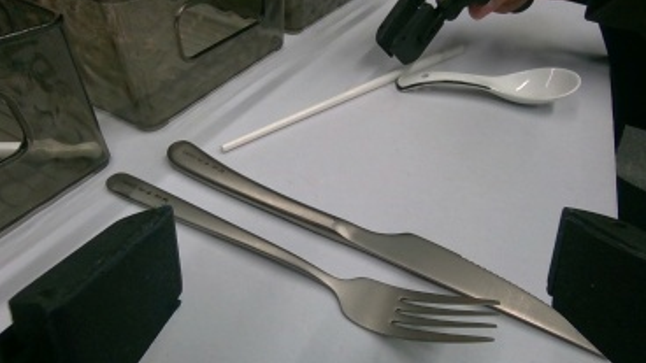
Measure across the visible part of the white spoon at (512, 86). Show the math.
Physical size ~ 13.9 cm
Edges: (397, 86), (578, 86)
Apparent size = 578 - 397 = 181 px
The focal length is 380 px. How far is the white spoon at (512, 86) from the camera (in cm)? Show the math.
Depth = focal length * physical size / apparent size = 380 * 13.9 / 181 = 29.2 cm
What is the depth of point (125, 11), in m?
0.183
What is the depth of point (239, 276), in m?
0.169
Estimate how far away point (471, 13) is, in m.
0.277
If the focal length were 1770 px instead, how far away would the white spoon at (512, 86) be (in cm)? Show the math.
Depth = focal length * physical size / apparent size = 1770 * 13.9 / 181 = 135.9 cm
